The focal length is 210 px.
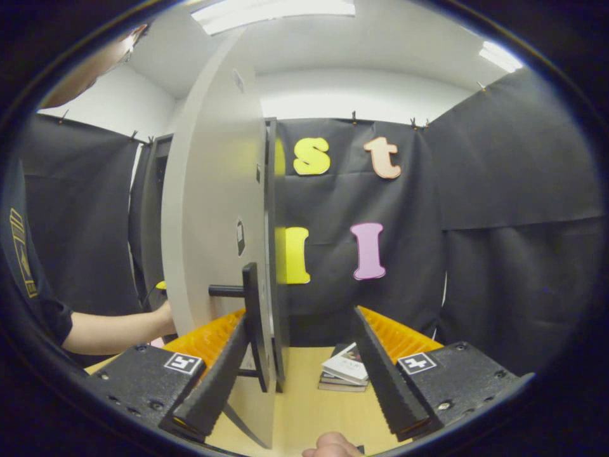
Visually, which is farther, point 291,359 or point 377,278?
point 377,278

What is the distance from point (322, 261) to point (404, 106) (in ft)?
3.954

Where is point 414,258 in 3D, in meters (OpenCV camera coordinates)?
(0.537, 0.160, 0.876)

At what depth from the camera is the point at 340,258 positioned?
912 millimetres

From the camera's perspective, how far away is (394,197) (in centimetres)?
90.4

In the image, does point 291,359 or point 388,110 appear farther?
point 388,110

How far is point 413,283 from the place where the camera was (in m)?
0.867

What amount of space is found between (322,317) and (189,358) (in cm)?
93.0

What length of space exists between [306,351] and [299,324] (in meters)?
0.182

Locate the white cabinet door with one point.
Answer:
(213, 228)

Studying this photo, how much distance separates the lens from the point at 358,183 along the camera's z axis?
937 mm

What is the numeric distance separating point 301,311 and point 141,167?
1.283 meters

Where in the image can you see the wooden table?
(311,406)

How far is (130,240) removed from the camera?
78.2cm

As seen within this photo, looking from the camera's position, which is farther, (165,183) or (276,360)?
(276,360)

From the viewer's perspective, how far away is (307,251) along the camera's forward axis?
927mm

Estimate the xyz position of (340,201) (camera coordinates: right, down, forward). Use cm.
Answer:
(16.9, -14.4, 93.9)

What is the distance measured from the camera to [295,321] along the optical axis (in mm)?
884

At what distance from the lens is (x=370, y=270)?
0.893 m
